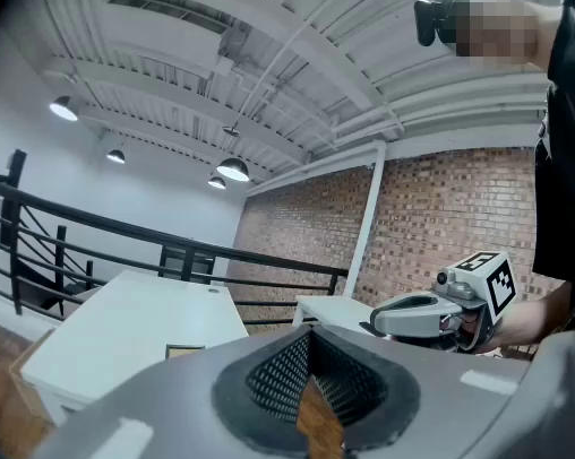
distance from camera to point (162, 169): 4.3 m
deeper of point (375, 205) and point (217, 232): Point (217, 232)
farther target (point (254, 154), point (428, 202)): Point (254, 154)
point (185, 171)/point (291, 237) farther from lens: Point (185, 171)
